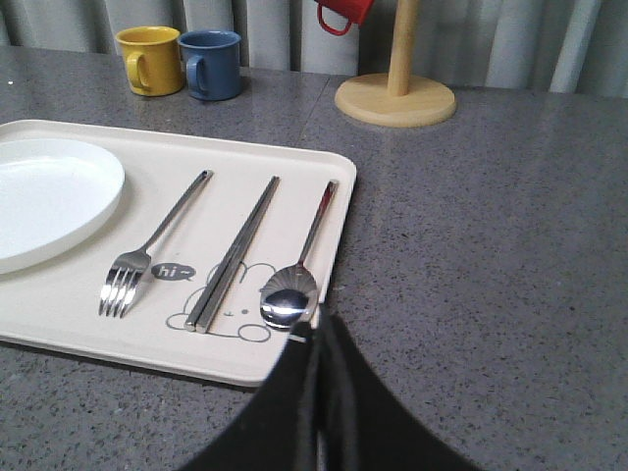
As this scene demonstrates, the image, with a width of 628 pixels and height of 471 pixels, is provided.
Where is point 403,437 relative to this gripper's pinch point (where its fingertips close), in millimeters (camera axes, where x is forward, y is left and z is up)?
(-48, -10, 2)

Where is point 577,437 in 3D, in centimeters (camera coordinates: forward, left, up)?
(25.1, -13.8, -11.0)

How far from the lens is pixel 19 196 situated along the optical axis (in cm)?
41.2

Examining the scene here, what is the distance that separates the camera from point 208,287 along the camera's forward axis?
326 millimetres

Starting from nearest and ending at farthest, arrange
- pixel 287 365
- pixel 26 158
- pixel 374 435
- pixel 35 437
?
1. pixel 374 435
2. pixel 287 365
3. pixel 35 437
4. pixel 26 158

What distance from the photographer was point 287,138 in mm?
522

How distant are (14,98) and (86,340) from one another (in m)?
0.435

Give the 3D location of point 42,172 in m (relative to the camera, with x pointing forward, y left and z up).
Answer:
(0.442, 0.243, 0.047)

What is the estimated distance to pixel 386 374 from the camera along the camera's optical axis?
0.920 feet

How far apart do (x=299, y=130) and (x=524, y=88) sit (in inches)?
12.86

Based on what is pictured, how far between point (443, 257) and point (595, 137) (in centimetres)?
29.6

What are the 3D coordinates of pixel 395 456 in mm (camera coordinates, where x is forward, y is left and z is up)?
(63, -11, -30)

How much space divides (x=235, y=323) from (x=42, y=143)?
28.4 centimetres

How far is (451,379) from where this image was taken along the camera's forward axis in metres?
0.279

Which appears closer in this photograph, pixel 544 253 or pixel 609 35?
pixel 544 253

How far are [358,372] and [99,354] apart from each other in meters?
0.240

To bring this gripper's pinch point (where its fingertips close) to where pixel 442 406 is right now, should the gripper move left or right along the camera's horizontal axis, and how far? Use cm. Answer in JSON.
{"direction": "right", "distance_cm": 6.8}

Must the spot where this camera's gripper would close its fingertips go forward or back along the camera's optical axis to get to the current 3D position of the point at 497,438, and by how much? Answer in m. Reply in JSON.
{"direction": "forward", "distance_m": 0.134}

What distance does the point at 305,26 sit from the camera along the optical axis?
664 millimetres

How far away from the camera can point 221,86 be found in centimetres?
59.4

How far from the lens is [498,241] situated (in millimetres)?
382

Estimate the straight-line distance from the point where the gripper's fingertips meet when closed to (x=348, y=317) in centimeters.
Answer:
20.2

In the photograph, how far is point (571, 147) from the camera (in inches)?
20.23

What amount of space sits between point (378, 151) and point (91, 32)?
51.4 cm

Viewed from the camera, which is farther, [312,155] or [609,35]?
[609,35]

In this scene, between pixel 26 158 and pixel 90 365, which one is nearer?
pixel 90 365

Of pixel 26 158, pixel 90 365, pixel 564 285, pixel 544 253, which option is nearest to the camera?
pixel 90 365
